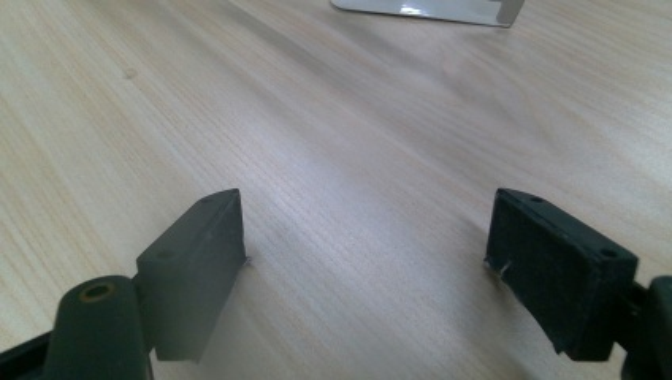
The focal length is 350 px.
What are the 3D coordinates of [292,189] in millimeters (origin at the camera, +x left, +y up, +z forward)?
(15, 0, 117)

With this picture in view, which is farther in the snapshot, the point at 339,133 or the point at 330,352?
the point at 339,133

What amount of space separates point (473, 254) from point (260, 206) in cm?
6.9

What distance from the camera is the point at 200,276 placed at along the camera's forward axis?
0.07 meters

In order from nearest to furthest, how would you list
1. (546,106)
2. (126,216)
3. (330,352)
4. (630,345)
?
(630,345) < (330,352) < (126,216) < (546,106)

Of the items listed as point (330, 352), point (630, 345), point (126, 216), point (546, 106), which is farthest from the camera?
point (546, 106)

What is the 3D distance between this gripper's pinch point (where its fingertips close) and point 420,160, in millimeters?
29

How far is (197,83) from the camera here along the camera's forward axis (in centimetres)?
14.2

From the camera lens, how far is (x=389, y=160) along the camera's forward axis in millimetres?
122

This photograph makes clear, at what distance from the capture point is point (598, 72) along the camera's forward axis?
0.469 ft

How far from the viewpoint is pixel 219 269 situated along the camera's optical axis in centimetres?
7.6

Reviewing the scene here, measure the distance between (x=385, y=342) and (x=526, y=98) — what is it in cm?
10.8

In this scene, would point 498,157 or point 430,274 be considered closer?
point 430,274

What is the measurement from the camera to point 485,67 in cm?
14.5

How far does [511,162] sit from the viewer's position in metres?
0.12

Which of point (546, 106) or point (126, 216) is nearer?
point (126, 216)

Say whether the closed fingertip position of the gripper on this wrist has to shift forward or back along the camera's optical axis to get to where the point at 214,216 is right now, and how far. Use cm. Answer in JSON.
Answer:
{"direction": "back", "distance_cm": 3.7}

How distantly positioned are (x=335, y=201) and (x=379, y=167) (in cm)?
2.1

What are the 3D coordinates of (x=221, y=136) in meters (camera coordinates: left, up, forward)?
(0.043, 0.020, 0.128)

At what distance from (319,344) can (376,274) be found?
1.00 inches

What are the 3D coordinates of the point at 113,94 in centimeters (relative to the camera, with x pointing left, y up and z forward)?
(9.1, 3.9, 14.0)

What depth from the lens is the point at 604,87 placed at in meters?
0.14

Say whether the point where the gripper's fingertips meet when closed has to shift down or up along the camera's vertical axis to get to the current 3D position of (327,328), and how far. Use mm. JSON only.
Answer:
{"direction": "down", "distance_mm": 32}

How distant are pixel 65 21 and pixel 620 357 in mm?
244

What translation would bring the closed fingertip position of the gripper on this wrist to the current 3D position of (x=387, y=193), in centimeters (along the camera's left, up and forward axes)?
(-0.9, 0.5, 0.4)

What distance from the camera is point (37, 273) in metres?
0.10

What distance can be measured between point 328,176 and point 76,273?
8.3 cm
